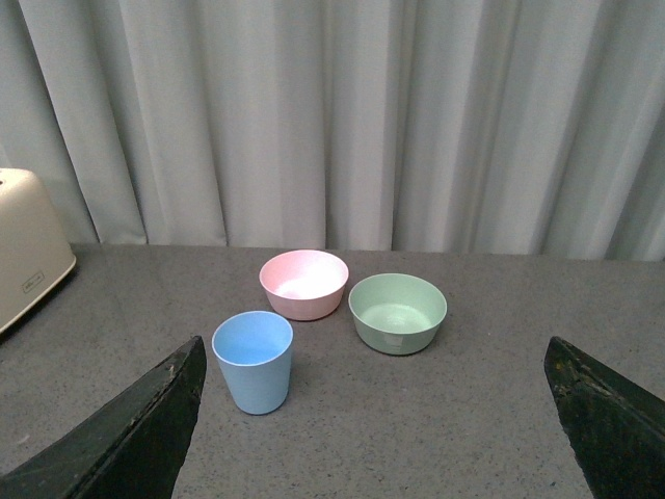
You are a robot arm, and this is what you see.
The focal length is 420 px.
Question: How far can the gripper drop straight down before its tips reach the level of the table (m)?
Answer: I'd estimate 0.281 m.

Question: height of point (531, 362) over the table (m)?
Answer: It's 0.000 m up.

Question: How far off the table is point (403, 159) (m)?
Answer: It's 0.149 m up.

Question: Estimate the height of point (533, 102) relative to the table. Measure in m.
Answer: It's 0.243 m up.

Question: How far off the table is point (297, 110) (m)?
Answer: Its height is 0.234 m.

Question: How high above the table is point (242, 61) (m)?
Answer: It's 0.298 m up.

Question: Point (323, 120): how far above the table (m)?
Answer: It's 0.216 m up.

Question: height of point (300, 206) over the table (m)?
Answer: It's 0.082 m up.

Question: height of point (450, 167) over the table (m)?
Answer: Its height is 0.147 m.

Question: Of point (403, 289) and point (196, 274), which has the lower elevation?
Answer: It's point (196, 274).

